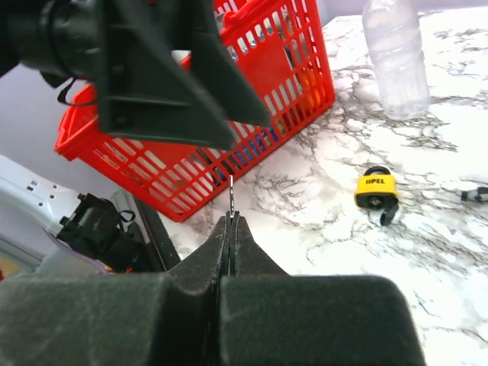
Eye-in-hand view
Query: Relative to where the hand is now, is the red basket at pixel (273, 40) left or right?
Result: Right.
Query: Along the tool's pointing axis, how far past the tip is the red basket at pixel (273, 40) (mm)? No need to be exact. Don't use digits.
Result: Three hundred sixty millimetres.
